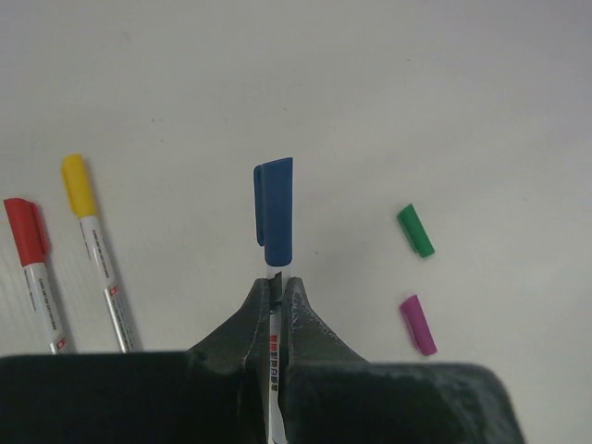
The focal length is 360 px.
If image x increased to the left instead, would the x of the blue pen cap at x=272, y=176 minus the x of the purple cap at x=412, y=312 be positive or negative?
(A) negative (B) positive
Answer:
(B) positive
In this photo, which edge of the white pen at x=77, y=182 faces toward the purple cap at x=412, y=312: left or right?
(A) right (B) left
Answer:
(A) right
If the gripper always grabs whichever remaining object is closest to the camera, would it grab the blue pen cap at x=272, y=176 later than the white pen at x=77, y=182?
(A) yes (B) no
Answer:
(B) no
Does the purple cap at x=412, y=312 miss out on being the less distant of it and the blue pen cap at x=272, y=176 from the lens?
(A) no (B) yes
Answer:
(B) yes
